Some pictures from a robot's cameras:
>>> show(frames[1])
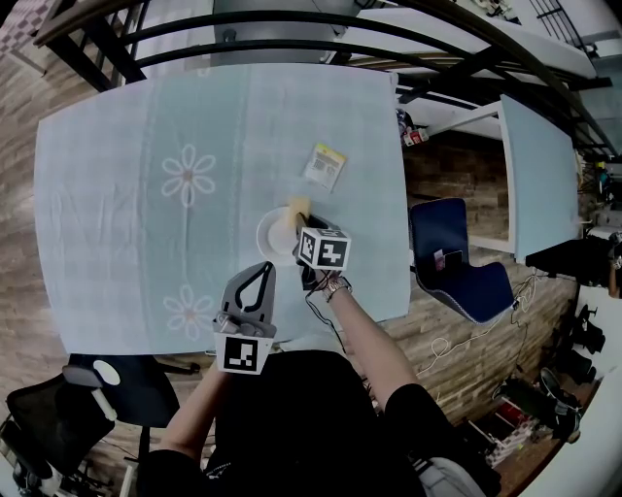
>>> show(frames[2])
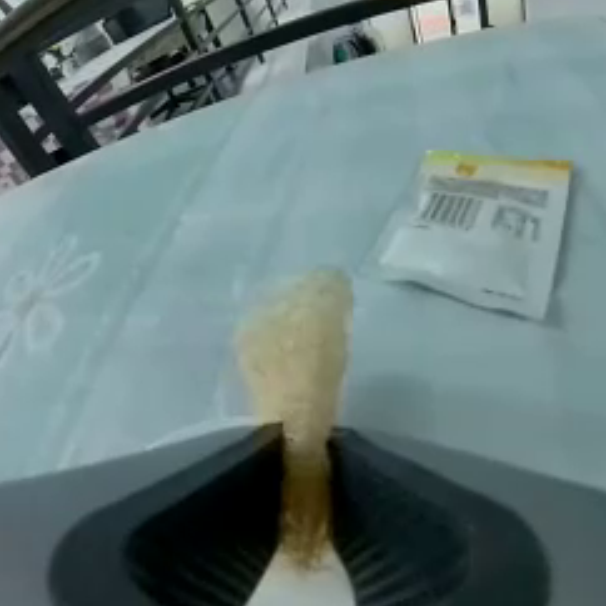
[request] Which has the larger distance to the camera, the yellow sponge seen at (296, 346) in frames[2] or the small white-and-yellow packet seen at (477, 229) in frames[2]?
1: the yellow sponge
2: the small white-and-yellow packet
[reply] 2: the small white-and-yellow packet
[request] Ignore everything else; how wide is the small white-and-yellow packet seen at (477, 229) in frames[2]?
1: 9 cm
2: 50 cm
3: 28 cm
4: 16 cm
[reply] 1: 9 cm
